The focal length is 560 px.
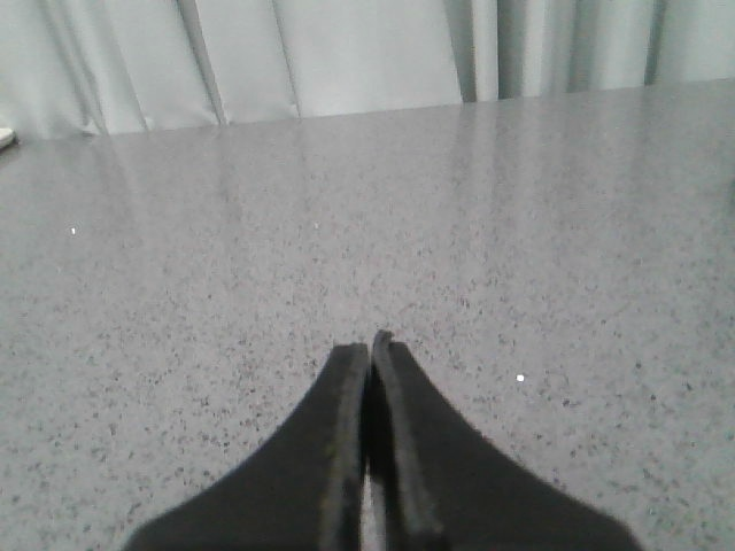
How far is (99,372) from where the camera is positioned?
27.0cm

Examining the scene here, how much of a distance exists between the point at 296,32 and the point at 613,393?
20.65 inches

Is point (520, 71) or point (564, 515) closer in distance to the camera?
point (564, 515)

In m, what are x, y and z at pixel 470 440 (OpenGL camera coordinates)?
(0.014, -0.027, -0.079)

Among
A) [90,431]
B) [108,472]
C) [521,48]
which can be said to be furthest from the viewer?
[521,48]

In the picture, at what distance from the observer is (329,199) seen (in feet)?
1.437

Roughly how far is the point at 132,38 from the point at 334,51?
21.4cm

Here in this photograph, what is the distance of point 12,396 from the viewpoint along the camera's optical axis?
25.9 cm

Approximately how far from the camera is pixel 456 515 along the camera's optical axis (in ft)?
0.199

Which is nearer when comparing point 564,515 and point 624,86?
point 564,515

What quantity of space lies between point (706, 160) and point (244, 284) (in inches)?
14.26

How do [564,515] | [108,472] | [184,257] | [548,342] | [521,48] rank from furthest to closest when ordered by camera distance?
1. [521,48]
2. [184,257]
3. [548,342]
4. [108,472]
5. [564,515]

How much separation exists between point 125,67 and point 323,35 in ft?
0.717

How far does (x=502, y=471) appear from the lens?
0.071m

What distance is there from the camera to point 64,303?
33.1 cm

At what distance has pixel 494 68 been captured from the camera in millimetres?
653

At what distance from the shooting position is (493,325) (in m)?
0.275

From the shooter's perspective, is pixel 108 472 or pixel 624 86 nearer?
pixel 108 472

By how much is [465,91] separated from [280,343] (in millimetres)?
481

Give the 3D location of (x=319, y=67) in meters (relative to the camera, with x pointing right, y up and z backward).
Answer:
(-0.055, 0.207, -0.639)

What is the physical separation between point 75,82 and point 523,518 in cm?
70.0

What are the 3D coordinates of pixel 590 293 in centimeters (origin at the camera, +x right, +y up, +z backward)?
(11.5, -2.2, -29.2)

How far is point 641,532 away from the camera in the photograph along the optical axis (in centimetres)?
17.4
